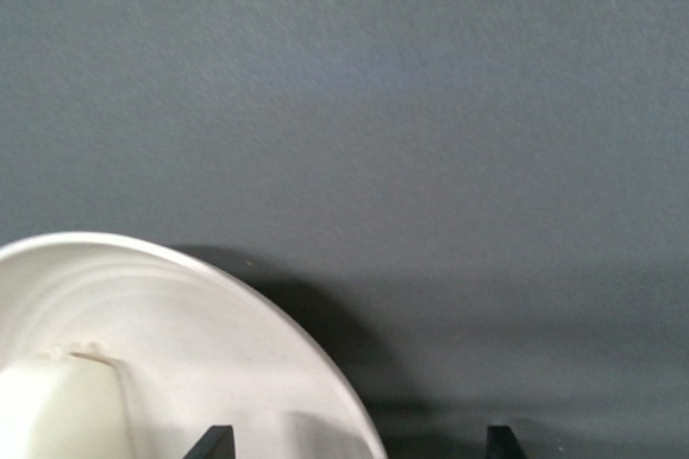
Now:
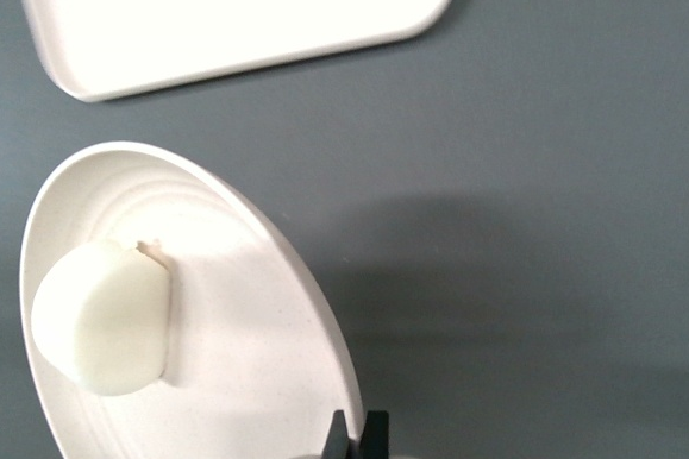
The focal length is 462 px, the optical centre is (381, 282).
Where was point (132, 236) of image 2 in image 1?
moved
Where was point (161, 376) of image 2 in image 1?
moved
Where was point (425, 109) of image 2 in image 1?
out of view
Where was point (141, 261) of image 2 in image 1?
moved
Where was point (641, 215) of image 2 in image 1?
out of view
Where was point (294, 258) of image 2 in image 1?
moved
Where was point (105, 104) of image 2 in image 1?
out of view
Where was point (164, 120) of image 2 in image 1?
out of view
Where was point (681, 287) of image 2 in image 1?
out of view
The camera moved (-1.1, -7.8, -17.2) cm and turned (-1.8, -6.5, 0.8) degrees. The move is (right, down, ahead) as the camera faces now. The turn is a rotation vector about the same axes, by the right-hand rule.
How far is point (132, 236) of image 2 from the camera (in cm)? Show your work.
In image 1: it moved, so can't triangulate
Estimated depth ~ 18.8 cm
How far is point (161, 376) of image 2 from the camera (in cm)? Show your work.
In image 1: it moved, so can't triangulate
Estimated depth ~ 20.7 cm
